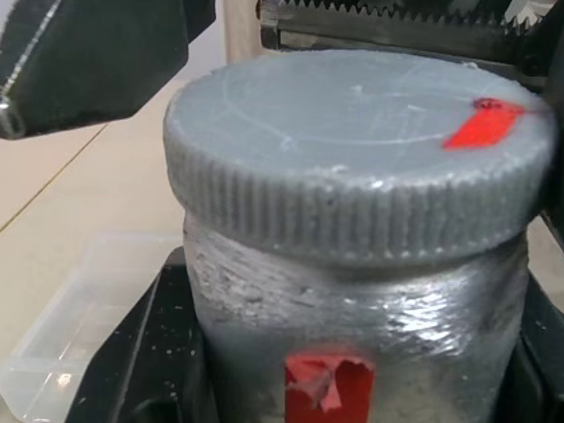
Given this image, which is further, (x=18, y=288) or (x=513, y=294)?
(x=18, y=288)

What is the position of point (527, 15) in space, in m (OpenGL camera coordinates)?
(0.047, 0.038, -0.102)

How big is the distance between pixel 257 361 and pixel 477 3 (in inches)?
3.27

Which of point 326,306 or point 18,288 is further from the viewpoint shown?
point 18,288

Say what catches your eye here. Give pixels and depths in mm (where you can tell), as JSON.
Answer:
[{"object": "grey ribbed lid", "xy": [360, 161], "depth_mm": 52}, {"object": "clear box", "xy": [71, 345]}, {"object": "jar", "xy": [349, 345], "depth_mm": 56}]

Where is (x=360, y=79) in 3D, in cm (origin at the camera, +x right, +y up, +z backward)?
(1.0, 1.7, -7.0)

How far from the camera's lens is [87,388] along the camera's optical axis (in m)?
0.061

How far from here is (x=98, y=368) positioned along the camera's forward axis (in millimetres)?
63

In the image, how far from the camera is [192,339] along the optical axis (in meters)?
0.065

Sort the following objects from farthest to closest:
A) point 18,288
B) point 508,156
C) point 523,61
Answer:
point 18,288 → point 523,61 → point 508,156

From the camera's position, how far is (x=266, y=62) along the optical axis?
7.6 cm

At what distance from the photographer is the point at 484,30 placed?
0.335ft

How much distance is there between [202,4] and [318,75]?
48 mm

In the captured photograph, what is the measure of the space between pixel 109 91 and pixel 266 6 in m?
0.051

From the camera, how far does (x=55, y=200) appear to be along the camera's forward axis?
1.340 ft

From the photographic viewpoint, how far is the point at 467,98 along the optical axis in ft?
0.212

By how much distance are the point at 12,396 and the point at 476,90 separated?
9.84 inches

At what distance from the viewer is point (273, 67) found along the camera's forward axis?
74mm
